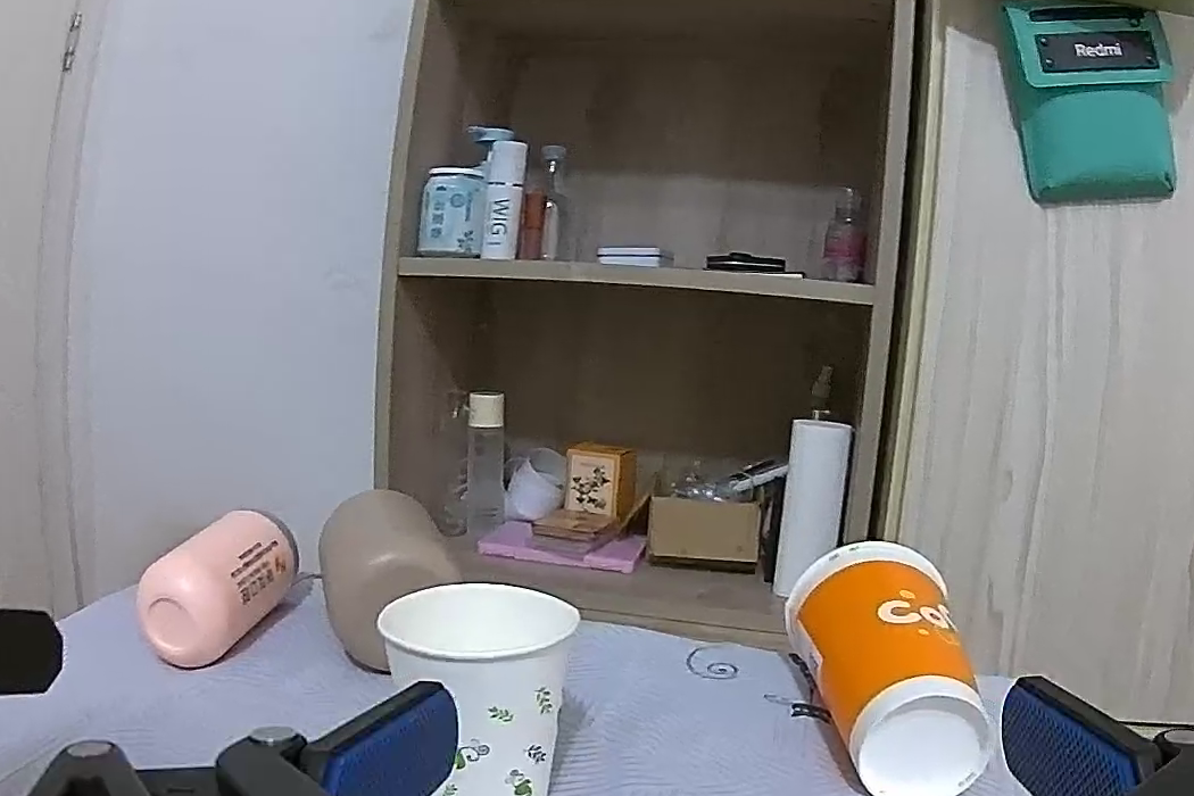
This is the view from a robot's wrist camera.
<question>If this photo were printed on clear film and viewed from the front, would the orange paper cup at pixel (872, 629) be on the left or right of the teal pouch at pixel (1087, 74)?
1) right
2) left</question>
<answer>2</answer>
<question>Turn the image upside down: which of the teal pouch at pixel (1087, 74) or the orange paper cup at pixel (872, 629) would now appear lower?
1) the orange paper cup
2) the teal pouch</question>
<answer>2</answer>
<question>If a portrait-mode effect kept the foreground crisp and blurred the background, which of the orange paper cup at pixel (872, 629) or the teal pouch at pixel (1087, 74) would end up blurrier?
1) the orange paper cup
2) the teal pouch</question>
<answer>2</answer>
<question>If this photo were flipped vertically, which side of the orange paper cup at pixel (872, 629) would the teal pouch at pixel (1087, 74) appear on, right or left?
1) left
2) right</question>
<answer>2</answer>
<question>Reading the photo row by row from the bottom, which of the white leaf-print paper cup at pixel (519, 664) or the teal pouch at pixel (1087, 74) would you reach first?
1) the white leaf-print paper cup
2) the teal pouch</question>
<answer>1</answer>
